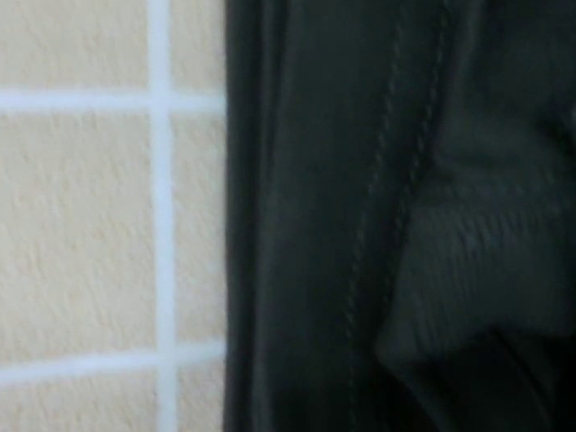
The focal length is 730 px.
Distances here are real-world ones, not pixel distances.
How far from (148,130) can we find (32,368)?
0.038 meters

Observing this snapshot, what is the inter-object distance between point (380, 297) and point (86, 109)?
0.053 m

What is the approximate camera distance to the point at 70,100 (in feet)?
0.324

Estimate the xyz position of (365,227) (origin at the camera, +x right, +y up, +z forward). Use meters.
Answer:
(0.012, -0.002, 0.118)

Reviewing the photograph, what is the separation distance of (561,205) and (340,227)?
3.8 centimetres

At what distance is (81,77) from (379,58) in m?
0.044

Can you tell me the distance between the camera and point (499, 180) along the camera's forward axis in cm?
12.0

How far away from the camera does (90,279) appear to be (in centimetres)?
10.6

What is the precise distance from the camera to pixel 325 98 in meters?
0.113

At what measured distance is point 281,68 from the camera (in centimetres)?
11.1

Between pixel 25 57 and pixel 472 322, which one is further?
pixel 472 322

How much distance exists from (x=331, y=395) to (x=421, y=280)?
1.08 inches

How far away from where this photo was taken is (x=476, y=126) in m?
0.118

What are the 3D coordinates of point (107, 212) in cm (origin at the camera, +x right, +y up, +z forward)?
(-2.5, 0.0, 10.4)

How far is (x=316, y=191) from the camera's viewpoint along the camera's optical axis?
115 millimetres

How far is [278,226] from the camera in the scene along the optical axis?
11.3 cm

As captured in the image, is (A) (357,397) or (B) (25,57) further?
(A) (357,397)

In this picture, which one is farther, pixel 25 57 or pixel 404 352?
pixel 404 352

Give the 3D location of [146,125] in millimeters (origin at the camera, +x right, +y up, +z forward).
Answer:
(-19, 12, 103)

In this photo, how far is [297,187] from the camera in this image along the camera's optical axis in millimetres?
113
